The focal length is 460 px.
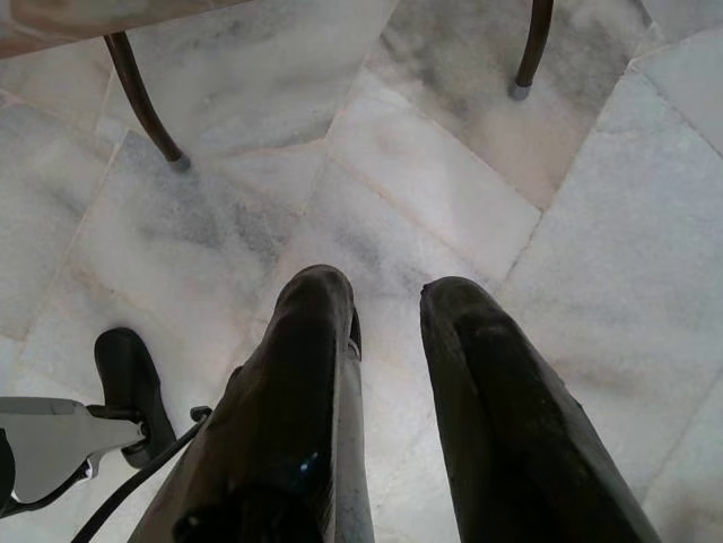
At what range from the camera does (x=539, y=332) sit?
0.626m

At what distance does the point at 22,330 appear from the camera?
0.644 meters

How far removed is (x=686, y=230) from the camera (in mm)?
614

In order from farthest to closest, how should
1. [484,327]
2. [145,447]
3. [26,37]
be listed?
[145,447] > [26,37] > [484,327]

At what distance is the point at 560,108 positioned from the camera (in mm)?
611

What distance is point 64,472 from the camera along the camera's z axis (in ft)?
1.303

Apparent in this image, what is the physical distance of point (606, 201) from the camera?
616 millimetres

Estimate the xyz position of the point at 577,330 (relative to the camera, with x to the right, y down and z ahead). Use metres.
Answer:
(0.314, 0.091, 0.624)

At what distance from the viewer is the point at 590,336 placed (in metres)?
0.624

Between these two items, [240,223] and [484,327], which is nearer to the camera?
[484,327]

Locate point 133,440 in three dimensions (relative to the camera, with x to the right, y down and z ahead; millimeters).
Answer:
(-274, 219, 563)

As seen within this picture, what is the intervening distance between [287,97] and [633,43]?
1.569 feet

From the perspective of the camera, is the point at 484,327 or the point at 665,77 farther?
the point at 665,77

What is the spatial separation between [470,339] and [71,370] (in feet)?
2.388

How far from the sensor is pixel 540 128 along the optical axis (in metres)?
0.613

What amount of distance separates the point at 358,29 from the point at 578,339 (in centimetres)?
52.7

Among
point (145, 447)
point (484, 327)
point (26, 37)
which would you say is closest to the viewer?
point (484, 327)

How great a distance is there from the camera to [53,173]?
63.6cm

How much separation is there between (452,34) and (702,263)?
469 mm

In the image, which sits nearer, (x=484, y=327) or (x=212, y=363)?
(x=484, y=327)

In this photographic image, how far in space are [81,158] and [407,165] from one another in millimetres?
455

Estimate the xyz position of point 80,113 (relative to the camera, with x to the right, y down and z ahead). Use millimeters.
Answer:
(-381, -212, 632)

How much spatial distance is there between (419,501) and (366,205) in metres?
0.425
